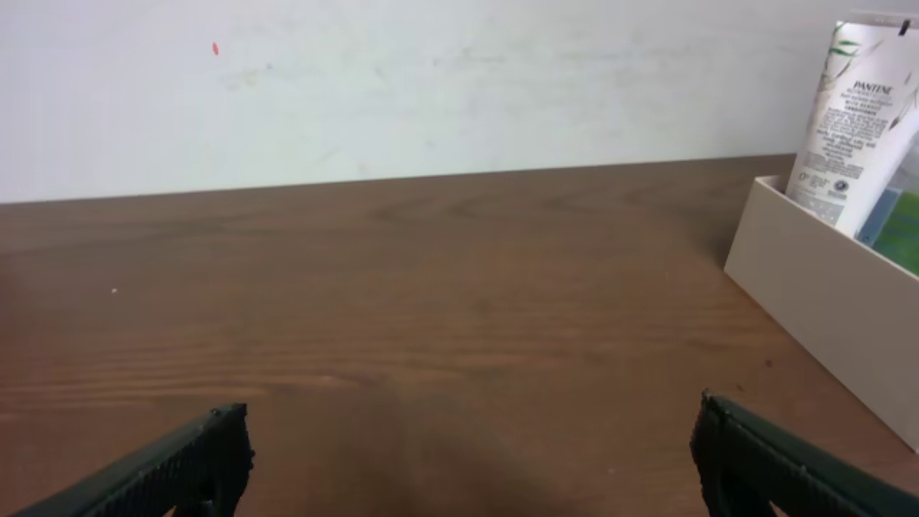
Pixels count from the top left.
### How far apart sideways are the gripper tips and the white lotion tube, and in what direction? Roughly is fine. Use a full sentence.
The arm's lateral step to align the jaws with the white lotion tube is 256 millimetres right.

### From the end effector's own viewpoint, up or down to point at the white lotion tube? Use a full sentence.
In the wrist camera frame, the gripper points at the white lotion tube by going up.

### Give me the depth of the white lotion tube. Roughly is fine. Use a full sentence.
By my estimate, the white lotion tube is 294 millimetres from the camera.

